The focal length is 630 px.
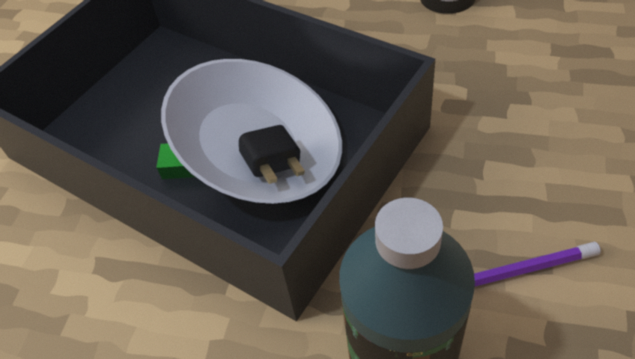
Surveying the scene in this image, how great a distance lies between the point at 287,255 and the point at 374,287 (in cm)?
8.6

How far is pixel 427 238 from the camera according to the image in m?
0.28

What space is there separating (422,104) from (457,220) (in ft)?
0.30

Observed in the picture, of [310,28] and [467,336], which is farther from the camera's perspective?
[310,28]

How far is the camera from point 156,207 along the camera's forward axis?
0.41 m

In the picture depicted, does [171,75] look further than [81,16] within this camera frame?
Yes

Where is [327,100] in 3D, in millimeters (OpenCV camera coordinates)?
(9, -68, 545)

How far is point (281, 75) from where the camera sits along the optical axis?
525 mm

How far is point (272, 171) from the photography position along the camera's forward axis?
455 millimetres

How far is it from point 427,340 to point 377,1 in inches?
16.32

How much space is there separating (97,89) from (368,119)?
0.829 ft

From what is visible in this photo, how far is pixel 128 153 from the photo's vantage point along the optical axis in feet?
1.73

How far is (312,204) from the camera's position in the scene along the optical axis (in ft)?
1.57

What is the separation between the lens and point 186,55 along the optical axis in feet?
1.96

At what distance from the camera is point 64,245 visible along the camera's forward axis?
480mm

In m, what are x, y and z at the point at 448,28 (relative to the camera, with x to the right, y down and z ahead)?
(0.124, -0.142, 0.592)

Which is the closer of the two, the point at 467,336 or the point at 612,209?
the point at 467,336

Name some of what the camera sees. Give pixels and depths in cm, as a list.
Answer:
- bottle (406, 286): 28.8 cm
- plate (242, 106): 51.5 cm
- pencil (537, 263): 42.5 cm
- charger (270, 152): 45.8 cm
